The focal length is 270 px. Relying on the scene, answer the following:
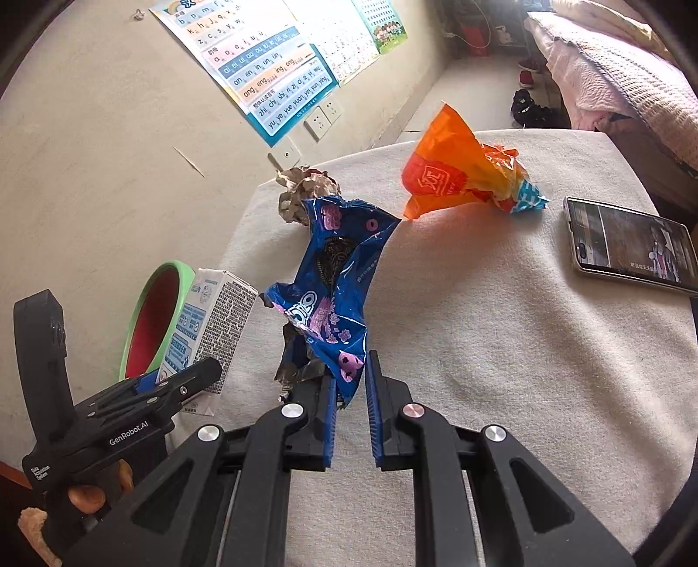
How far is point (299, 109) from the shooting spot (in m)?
0.664

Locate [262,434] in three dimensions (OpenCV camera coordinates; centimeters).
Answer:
(-2.5, 3.9, 6.5)

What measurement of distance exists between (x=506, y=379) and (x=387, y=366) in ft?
0.275

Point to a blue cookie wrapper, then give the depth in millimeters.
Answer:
(336, 288), 126 millimeters

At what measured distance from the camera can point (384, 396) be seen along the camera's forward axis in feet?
0.286

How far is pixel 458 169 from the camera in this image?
0.532ft

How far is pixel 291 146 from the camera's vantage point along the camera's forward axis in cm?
69.3

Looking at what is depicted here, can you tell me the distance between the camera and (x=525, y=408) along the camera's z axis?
0.130m

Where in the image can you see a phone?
(633, 244)

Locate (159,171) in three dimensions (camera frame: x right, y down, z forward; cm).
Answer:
(-41.6, -26.8, 43.1)

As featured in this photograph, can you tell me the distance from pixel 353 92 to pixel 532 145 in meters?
0.861

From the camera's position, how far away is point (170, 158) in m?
0.441

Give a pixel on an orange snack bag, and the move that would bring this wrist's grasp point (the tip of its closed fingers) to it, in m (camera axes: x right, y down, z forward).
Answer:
(463, 170), offset (0.078, -0.123, 0.032)

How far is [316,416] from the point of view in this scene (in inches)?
3.11

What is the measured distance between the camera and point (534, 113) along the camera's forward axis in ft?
2.397

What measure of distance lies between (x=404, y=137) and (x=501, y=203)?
3.637 ft

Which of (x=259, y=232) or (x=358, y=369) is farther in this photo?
(x=259, y=232)

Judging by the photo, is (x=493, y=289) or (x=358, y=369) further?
(x=493, y=289)

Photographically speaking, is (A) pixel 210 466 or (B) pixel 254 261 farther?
(B) pixel 254 261

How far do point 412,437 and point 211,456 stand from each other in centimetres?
5.8
